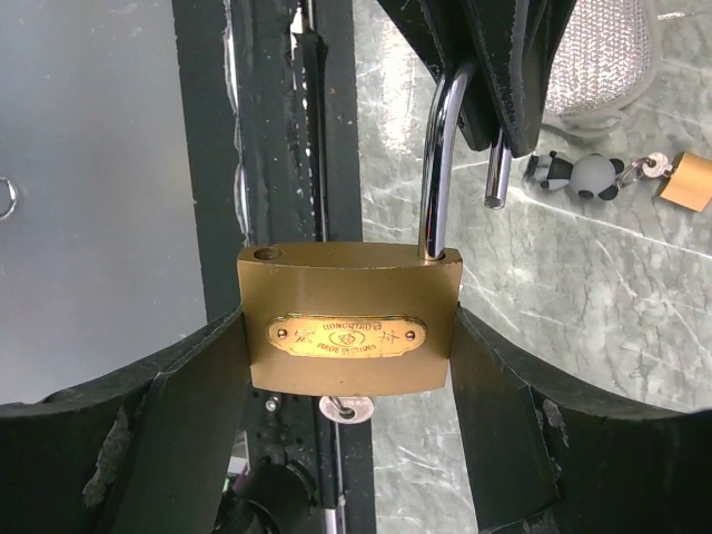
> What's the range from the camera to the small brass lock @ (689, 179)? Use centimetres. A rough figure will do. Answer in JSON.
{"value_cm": 27}
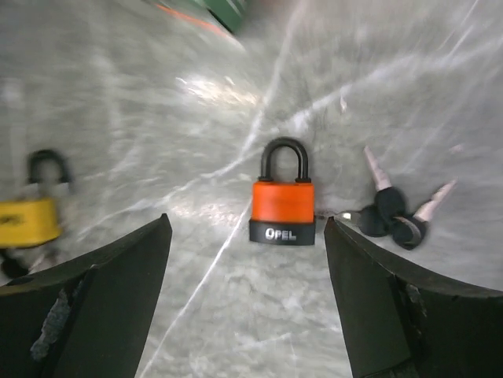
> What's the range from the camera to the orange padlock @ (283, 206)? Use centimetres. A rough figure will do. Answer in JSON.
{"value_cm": 21}
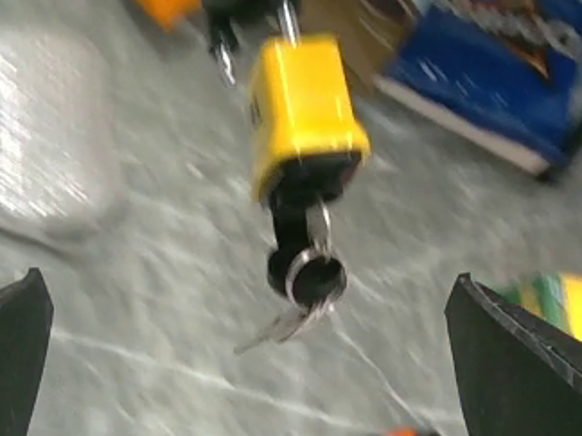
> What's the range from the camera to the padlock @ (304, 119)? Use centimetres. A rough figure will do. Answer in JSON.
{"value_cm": 19}
